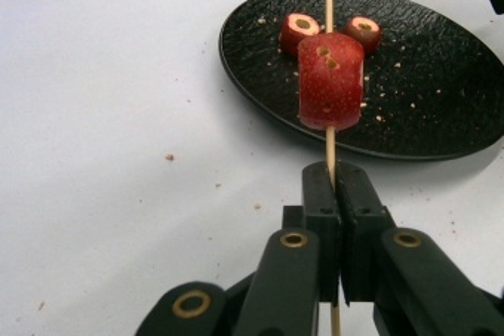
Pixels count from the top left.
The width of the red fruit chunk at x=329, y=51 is 17 millimeters.
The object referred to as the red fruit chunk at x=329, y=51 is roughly 25 millimeters long.
